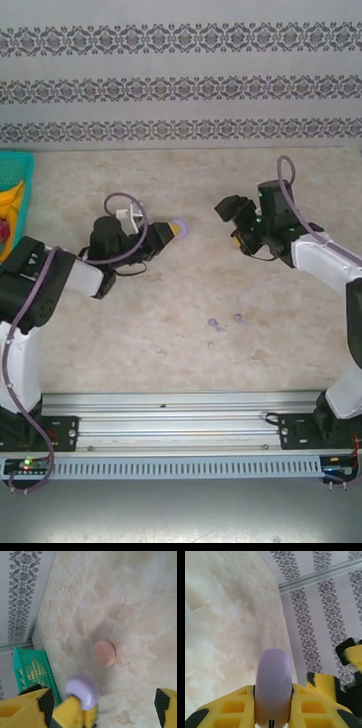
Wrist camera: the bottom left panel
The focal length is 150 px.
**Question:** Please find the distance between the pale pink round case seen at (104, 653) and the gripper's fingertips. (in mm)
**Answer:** 162

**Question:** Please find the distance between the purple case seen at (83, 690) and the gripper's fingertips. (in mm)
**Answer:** 94

